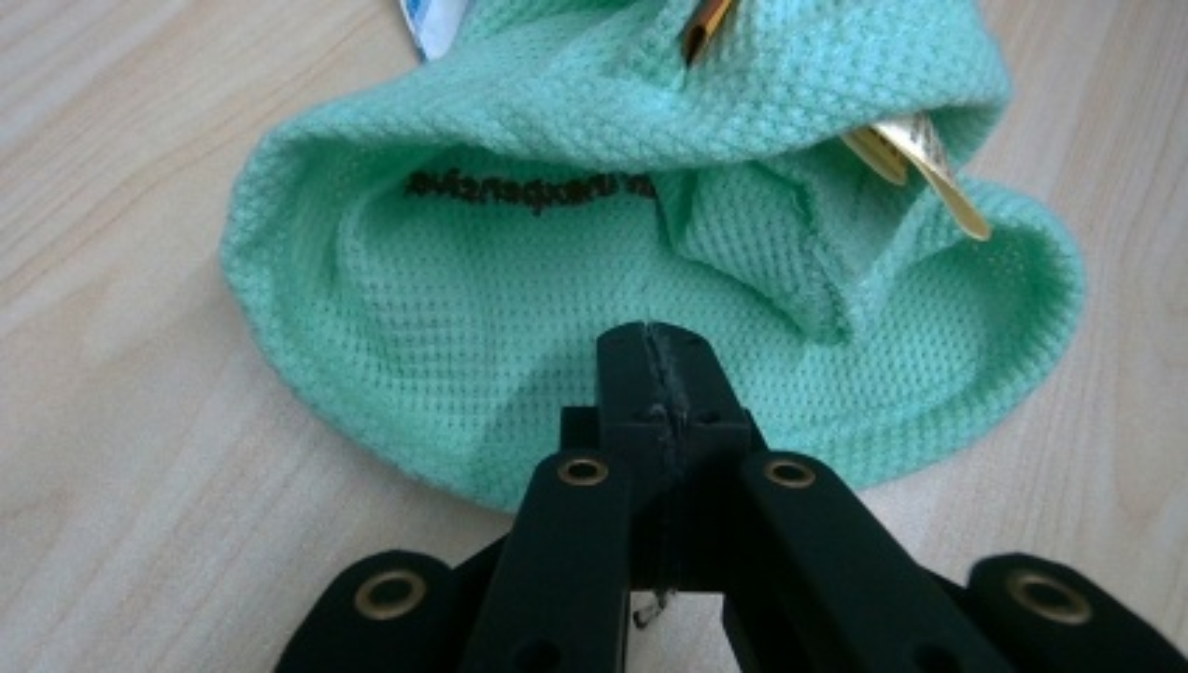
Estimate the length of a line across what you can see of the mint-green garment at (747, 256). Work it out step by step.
Actual size ≈ 14.9 cm
Opposite edges: (222, 256), (1077, 256)
Apparent size = 1077 − 222 = 855 px
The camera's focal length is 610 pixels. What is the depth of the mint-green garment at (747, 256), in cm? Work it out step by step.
Depth = focal length × actual size ÷ apparent size = 610 × 14.9 ÷ 855 = 10.6 cm
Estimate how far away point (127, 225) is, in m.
0.113
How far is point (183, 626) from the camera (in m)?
0.094
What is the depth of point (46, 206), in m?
0.112
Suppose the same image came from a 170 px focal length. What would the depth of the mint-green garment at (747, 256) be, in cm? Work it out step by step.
Depth = focal length × actual size ÷ apparent size = 170 × 14.9 ÷ 855 = 3.0 cm
